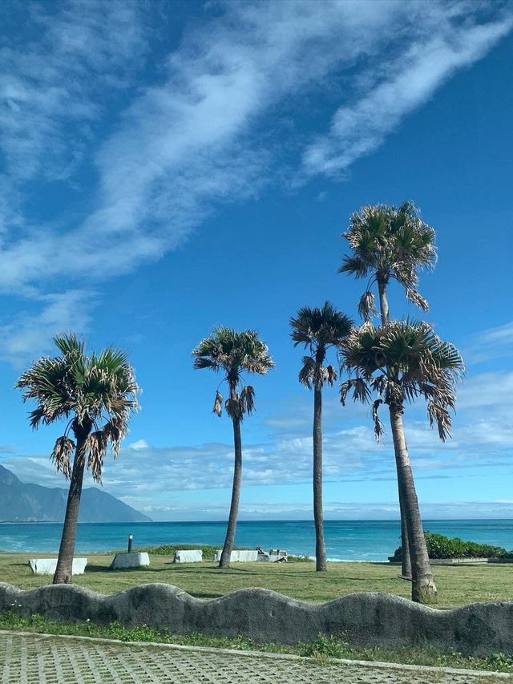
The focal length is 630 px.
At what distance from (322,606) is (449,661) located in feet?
5.82

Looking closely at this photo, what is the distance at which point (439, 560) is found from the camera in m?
30.2

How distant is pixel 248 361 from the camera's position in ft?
94.5

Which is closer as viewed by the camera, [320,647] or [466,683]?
[466,683]

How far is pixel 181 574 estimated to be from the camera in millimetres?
22344

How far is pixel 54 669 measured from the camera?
7527 mm

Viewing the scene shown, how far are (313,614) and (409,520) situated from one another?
798cm

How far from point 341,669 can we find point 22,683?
3601 millimetres

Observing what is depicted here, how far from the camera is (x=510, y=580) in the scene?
62.6 feet

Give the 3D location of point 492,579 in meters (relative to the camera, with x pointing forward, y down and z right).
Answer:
(19.53, 7.38, 7.34)

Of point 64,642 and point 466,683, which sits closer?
point 466,683

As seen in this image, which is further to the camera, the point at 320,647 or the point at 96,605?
the point at 96,605

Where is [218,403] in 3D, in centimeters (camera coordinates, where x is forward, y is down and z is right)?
(2867, 282, -174)

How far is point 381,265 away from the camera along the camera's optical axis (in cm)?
1941

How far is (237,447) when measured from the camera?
28734 millimetres

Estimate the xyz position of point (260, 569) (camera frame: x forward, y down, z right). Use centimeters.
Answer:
(2533, 918, 15)

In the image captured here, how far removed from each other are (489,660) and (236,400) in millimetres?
21625

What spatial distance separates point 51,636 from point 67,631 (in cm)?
25

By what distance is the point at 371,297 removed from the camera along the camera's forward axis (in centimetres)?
2091

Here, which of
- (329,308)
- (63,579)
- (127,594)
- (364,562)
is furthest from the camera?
(364,562)

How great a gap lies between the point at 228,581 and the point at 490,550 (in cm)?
1804

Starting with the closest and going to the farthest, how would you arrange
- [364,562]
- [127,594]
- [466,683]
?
[466,683] → [127,594] → [364,562]

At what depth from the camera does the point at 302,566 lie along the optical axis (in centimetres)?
2869
